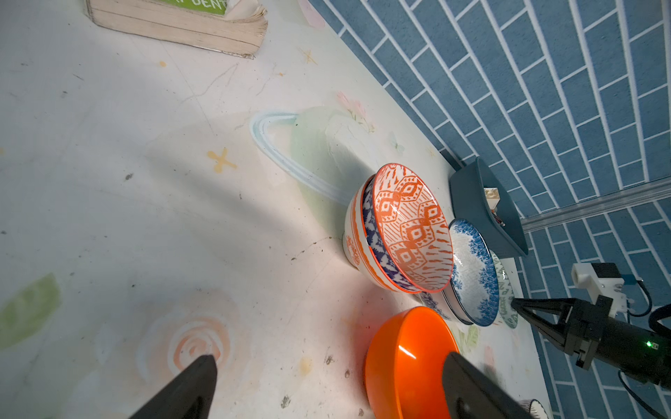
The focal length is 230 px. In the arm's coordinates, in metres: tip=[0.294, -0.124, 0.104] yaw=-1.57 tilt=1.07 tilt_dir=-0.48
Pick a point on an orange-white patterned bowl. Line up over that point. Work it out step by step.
Orange-white patterned bowl: pixel (410, 229)
Going straight down, the gripper lands at: (237, 349)
Gap right in the picture ≈ 0.162 m
Gap up in the picture ≈ 0.112 m
Picture right, in the arm's axes = (cos(yaw), sin(yaw)) = (cos(-1.57), sin(-1.57)) = (0.001, -1.000)
Picture up, in the arm's axes = (-sin(yaw), cos(yaw)) = (1.000, 0.001)
Move = gap right × picture right + gap up × picture up = 0.162 × (0.001, -1.000) + 0.112 × (1.000, 0.001) = (0.112, -0.162) m
Goal = tip + move = (0.294, -0.124) + (0.112, -0.162) = (0.406, -0.286) m
Length of the move = √(0.112² + (-0.162)²) = 0.197 m
Lined up already (within 0.02 m)? 0.197 ≥ 0.02, so no
